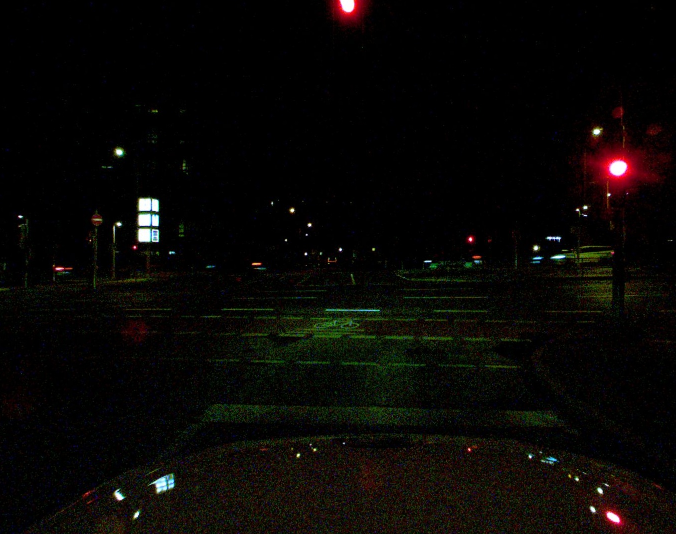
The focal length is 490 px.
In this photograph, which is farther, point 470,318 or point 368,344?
point 470,318

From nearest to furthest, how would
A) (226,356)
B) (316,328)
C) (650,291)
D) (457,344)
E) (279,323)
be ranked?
(226,356), (457,344), (316,328), (279,323), (650,291)

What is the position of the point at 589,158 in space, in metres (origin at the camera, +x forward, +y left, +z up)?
(47.37, -25.37, 10.76)

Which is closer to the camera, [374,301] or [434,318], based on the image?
[434,318]

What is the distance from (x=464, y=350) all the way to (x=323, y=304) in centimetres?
763

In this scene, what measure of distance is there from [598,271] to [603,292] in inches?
477

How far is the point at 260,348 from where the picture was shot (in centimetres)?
808

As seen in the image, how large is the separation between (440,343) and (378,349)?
49.3 inches

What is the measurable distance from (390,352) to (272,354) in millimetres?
1851

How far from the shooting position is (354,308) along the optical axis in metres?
13.8

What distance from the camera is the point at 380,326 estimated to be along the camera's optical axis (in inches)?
411

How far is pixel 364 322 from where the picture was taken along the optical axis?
36.2 feet

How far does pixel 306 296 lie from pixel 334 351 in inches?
391

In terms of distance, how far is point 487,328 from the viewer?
10061 mm

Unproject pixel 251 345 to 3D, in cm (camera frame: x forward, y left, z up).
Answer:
(838, 145, -131)

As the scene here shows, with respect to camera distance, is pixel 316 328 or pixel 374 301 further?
pixel 374 301

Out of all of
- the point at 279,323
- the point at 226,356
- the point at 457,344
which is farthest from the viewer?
the point at 279,323

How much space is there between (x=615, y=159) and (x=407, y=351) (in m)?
4.98

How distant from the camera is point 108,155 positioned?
61.4 meters

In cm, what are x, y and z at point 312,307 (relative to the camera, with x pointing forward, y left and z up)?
(1404, 71, -115)

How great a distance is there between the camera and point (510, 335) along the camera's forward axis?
30.3 feet

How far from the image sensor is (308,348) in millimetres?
8080

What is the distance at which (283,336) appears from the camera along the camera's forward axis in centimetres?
930
